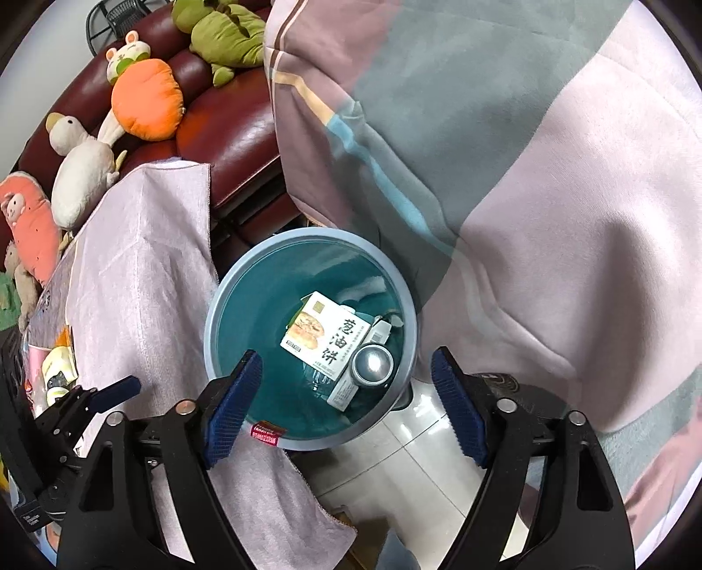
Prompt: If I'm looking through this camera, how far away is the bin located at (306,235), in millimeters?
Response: Roughly 292 mm

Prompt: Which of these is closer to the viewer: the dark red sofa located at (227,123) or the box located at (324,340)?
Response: The box

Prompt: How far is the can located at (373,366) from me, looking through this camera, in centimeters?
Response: Roughly 30.2 cm

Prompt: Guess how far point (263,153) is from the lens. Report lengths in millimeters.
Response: Roughly 485 mm

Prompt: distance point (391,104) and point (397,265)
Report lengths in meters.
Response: Roughly 0.164 m

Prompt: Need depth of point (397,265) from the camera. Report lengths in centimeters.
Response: Roughly 27.0 cm

